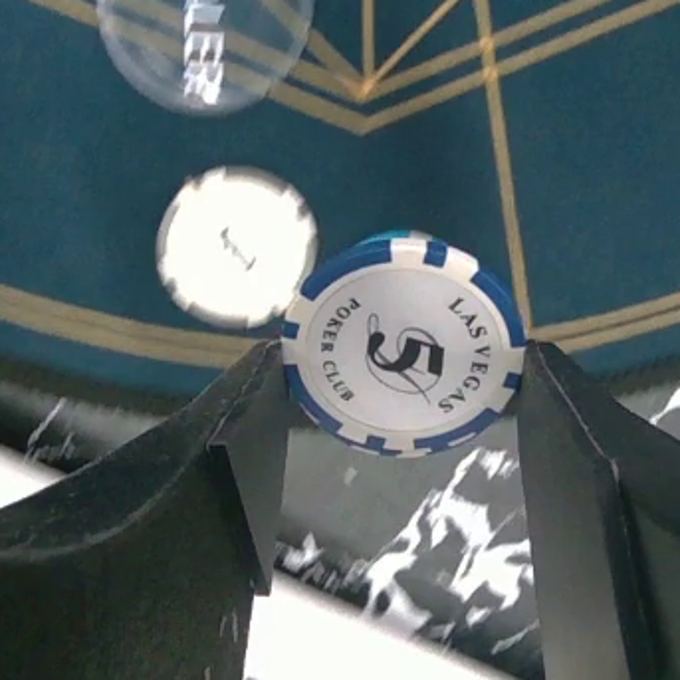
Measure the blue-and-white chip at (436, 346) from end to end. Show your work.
Real span ≈ 3.9 cm
Endpoints: (284, 346), (524, 346)
Span in pixels = 524 − 284 = 240 px
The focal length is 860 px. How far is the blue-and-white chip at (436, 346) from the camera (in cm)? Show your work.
Depth = focal length × real span ÷ span in pixels = 860 × 3.9 ÷ 240 = 14.0 cm
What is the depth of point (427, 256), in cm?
13.3
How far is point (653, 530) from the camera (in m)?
0.070
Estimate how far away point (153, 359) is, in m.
0.230
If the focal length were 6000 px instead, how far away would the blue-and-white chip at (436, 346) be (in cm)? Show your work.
Depth = focal length × real span ÷ span in pixels = 6000 × 3.9 ÷ 240 = 97.5 cm
